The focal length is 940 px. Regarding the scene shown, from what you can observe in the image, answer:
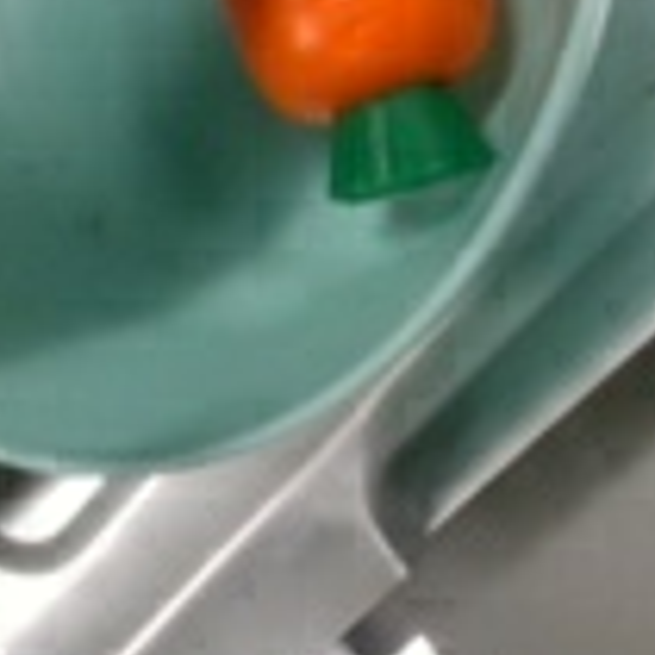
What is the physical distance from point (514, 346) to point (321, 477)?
42 millimetres

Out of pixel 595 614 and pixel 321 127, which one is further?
pixel 595 614

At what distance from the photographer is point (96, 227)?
0.163m

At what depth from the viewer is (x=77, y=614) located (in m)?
0.184

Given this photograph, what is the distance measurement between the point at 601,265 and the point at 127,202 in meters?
0.080

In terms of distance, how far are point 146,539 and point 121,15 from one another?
92mm

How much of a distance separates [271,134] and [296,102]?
0.111 feet

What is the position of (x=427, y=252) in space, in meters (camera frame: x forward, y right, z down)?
(0.129, 0.014, -0.010)

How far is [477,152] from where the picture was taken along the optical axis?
4.65 inches

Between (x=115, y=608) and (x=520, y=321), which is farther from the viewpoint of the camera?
(x=115, y=608)

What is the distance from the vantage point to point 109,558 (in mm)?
180

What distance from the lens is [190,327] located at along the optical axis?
0.477 feet

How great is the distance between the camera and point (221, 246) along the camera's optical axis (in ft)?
0.509

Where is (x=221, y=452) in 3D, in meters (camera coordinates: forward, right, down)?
(0.107, -0.012, 0.014)

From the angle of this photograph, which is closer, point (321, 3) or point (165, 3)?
point (321, 3)

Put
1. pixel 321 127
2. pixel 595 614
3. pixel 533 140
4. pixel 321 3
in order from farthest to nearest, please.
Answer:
pixel 595 614
pixel 321 127
pixel 321 3
pixel 533 140

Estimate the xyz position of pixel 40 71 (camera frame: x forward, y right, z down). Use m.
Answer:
(0.167, -0.049, -0.044)

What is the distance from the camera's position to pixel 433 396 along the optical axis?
14.6 centimetres

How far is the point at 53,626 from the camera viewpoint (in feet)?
0.612

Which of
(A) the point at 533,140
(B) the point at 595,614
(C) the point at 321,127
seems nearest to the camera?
(A) the point at 533,140

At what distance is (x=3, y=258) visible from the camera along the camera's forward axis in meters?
0.160
